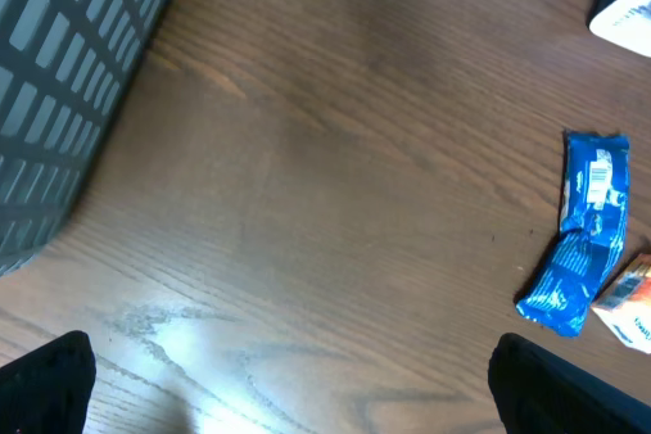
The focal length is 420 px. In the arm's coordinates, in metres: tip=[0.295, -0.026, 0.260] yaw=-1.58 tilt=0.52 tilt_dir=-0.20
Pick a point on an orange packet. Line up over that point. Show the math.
Orange packet: at (647, 299)
Spot straight below the gripper: (253, 262)
Gap right in the picture ~ 0.346 m
Gap up in the picture ~ -0.031 m
Picture right, in the arm's axes = (cos(yaw), sin(yaw)) = (cos(-1.58), sin(-1.58)) = (-0.009, -1.000)
Picture up, in the arm's axes = (-sin(yaw), cos(yaw)) = (1.000, -0.009)
Move = gap right * picture right + gap up * picture up = 0.346 * (-0.009, -1.000) + (-0.031) * (1.000, -0.009) = (-0.034, -0.346) m
Target = tip + move = (0.295, -0.026) + (-0.034, -0.346) = (0.261, -0.372) m
Length of the move = sqrt((-0.034)**2 + (-0.346)**2) = 0.348 m
Lined up to begin with (within 0.02 m)? 0.348 >= 0.02, so no
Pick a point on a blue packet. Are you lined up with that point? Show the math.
Blue packet: at (578, 266)
Spot straight below the gripper: (253, 262)
Gap right in the picture ~ 0.286 m
Gap up in the picture ~ -0.002 m
Picture right, in the arm's axes = (cos(yaw), sin(yaw)) = (cos(-1.58), sin(-1.58)) = (-0.009, -1.000)
Picture up, in the arm's axes = (-sin(yaw), cos(yaw)) = (1.000, -0.009)
Move = gap right * picture right + gap up * picture up = 0.286 * (-0.009, -1.000) + (-0.002) * (1.000, -0.009) = (-0.005, -0.286) m
Target = tip + move = (0.295, -0.026) + (-0.005, -0.286) = (0.290, -0.312) m
Length of the move = sqrt((-0.005)**2 + (-0.286)**2) = 0.286 m
Lined up (within 0.02 m)? 0.286 >= 0.02, so no
